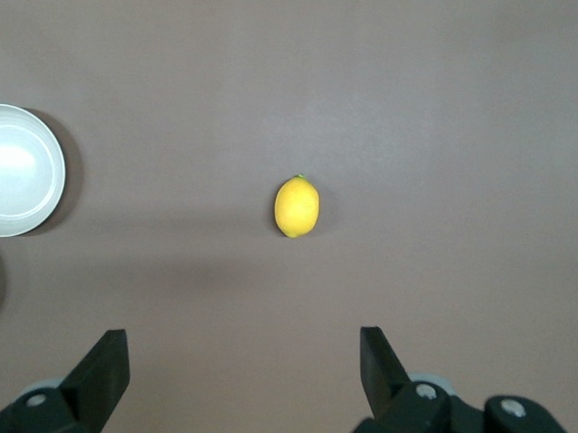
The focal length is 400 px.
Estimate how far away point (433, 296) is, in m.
0.623
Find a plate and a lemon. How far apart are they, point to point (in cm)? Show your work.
Plate: at (4, 167), depth: about 59.6 cm
Lemon: at (296, 198), depth: about 55.8 cm
Gap in the image plane: about 44.4 cm
Depth gap = 59.6 - 55.8 = 3.8 cm
Straight-line distance = sqrt(gap in the image plane^2 + depth gap^2) = sqrt(44.4^2 + 3.8^2) = 44.6 cm
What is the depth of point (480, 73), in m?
0.610
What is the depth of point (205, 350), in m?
0.622
